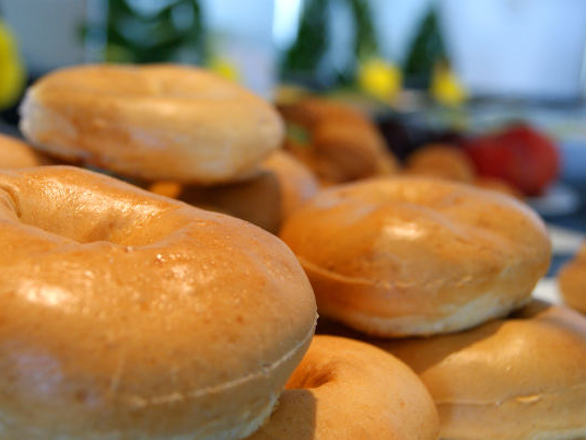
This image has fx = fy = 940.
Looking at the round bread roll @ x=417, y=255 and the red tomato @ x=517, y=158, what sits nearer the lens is the round bread roll.
